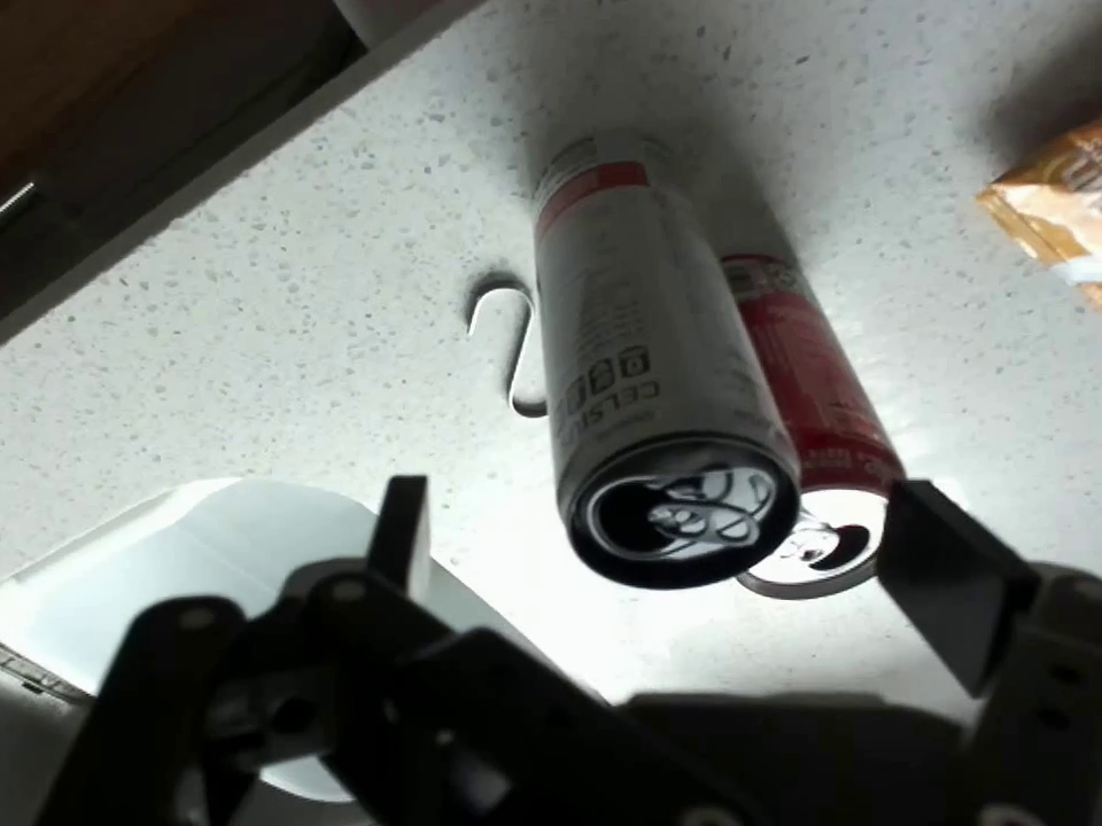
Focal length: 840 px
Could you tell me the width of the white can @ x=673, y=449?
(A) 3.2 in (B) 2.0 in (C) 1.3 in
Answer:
B
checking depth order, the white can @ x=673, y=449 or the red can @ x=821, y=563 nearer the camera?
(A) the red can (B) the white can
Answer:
B
